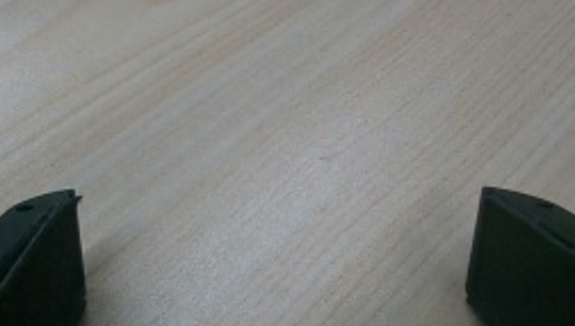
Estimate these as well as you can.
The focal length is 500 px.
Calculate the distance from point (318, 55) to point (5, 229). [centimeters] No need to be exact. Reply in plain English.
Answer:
Roughly 9 centimeters.
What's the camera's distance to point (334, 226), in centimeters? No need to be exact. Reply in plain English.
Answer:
Estimated at 12 centimeters.
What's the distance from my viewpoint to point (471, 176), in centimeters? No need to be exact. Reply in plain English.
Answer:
13 centimeters.
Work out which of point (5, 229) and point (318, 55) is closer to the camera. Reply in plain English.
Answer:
Point (5, 229) is closer.
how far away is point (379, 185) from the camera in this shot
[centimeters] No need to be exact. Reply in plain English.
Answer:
About 12 centimeters.
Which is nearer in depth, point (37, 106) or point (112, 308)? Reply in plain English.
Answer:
Pretty sure it's point (112, 308).
